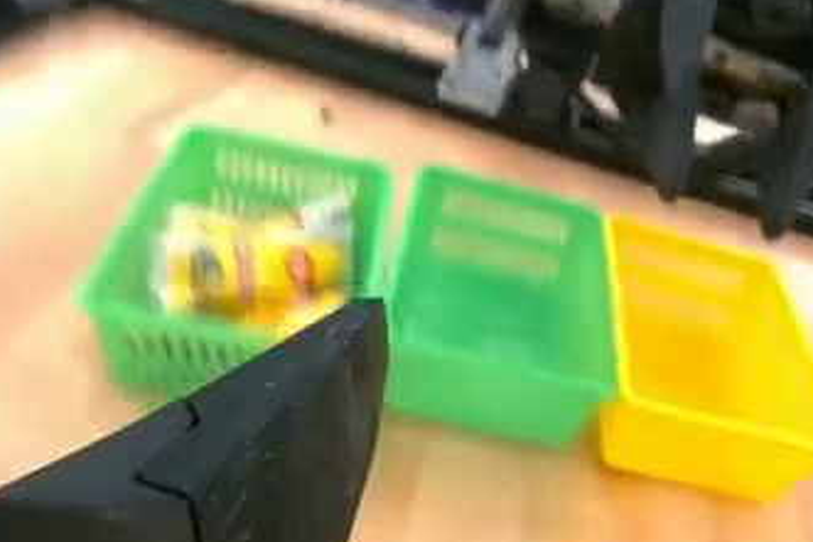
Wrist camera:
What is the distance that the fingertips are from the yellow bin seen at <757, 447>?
About 28.6 centimetres straight-line.
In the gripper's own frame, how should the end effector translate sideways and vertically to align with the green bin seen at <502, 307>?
Move the gripper 2.6 centimetres to the left and 17.2 centimetres down.
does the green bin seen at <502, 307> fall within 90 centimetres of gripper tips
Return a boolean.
True
